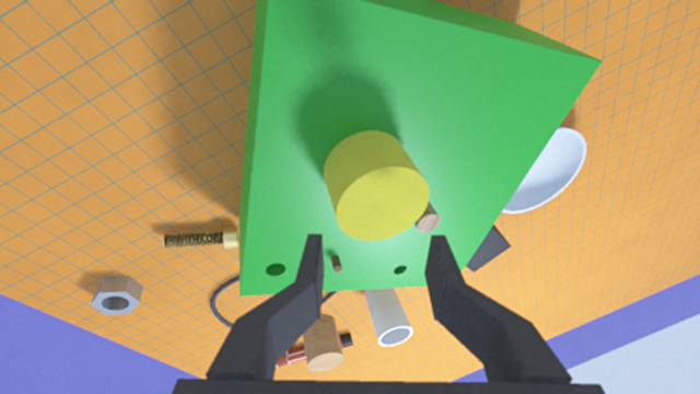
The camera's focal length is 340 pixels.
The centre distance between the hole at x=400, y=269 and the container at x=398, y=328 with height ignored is 14.3 cm.
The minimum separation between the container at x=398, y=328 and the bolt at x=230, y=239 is 17.1 cm.
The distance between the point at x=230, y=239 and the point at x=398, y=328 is 22.1 cm.
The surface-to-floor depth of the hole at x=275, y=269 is 0.9 cm.
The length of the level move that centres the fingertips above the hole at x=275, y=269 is 8.5 cm.
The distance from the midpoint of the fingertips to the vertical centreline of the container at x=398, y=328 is 24.8 cm.
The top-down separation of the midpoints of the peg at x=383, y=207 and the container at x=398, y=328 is 24.7 cm.
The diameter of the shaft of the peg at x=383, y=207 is 4.8 cm.
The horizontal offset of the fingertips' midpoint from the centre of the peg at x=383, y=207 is 1.2 cm.
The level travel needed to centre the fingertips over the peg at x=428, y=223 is 5.7 cm.
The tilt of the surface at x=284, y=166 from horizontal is 0°.
